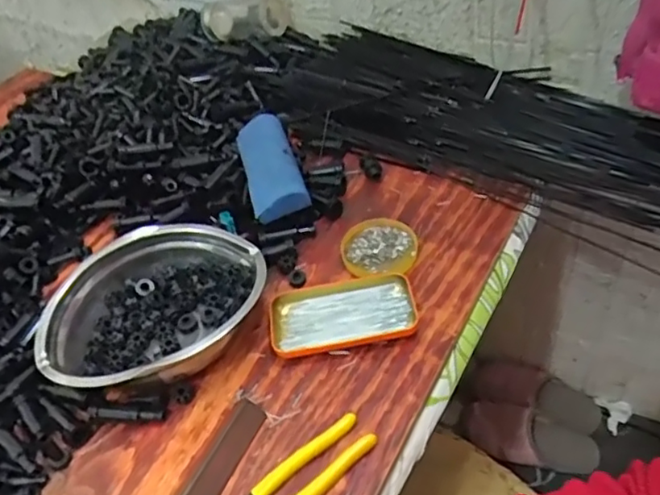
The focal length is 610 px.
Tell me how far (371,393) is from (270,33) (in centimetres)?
66.4

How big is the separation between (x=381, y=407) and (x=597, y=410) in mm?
1016

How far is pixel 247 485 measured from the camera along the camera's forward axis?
52.2 centimetres

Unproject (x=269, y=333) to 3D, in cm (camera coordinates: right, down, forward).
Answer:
(-6.1, 8.7, 62.4)

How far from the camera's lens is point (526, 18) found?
83.1 cm

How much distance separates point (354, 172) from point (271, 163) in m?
0.117

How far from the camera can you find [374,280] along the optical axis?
0.646 metres

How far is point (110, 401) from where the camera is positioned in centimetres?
59.3

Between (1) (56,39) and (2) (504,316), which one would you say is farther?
(1) (56,39)

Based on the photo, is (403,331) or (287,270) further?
(287,270)

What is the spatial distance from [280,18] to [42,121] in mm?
398

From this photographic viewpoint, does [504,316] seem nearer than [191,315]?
No

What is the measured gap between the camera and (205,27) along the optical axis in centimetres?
105.5

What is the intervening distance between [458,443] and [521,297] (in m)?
0.326

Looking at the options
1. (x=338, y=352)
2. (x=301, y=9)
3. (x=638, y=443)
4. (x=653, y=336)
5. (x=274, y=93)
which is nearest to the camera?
(x=338, y=352)

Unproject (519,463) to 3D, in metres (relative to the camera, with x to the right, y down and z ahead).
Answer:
(0.398, 0.454, 1.262)

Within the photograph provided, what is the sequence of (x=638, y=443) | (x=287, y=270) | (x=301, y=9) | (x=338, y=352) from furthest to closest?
1. (x=638, y=443)
2. (x=301, y=9)
3. (x=287, y=270)
4. (x=338, y=352)

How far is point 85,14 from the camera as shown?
1349 mm

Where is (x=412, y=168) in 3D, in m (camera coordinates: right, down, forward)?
(0.108, -0.104, 0.794)

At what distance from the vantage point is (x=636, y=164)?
2.417ft

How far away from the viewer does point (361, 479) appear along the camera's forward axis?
1.692 feet

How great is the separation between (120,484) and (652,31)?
67.7cm

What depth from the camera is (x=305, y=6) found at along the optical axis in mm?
1014
